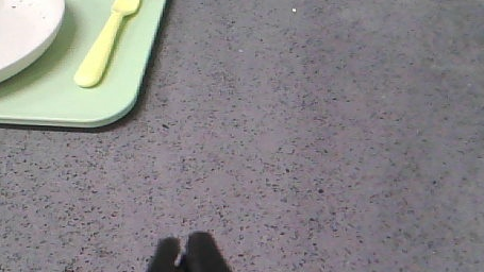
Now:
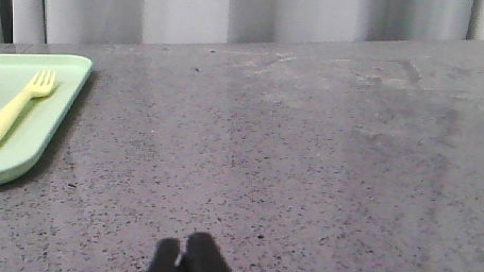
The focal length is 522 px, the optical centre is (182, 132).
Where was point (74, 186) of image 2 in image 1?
[167, 127]
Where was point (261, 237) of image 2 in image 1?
[321, 191]
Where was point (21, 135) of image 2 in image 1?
[118, 65]
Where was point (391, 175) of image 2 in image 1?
[448, 125]
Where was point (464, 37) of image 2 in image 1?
out of view
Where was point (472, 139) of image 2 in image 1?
out of view
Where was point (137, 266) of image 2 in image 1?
[221, 214]
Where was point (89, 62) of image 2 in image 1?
out of view
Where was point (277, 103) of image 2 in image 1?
[353, 24]
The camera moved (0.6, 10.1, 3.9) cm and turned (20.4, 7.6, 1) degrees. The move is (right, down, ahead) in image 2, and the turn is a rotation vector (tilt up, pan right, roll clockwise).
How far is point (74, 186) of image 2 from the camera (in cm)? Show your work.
In image 1: (167, 127)
Lens distortion: small
With the camera's turn undone = (167, 127) rotated by (-20.4, -7.6, -1) degrees = (95, 323)
Disparity in y = 323 - 186 = 137 px
Pixels from centre = 323 - 132 = 191 px
Depth = (focal length * move down - pixels from centre * move ahead) / disparity = (522 * 10.1 - 191 * 3.9) / 137 = (5272.2 - 744.9) / 137 = 4527.3 / 137 = 33.0 cm
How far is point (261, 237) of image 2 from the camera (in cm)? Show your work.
In image 1: (321, 191)
Lens distortion: small
With the camera's turn undone = (321, 191) rotated by (-20.4, -7.6, -1) degrees = (262, 390)
Disparity in y = 390 - 237 = 153 px
Pixels from centre = 390 - 132 = 258 px
Depth = (focal length * move down - pixels from centre * move ahead) / disparity = (522 * 10.1 - 258 * 3.9) / 153 = (5272.2 - 1006.2) / 153 = 4266 / 153 = 27.9 cm
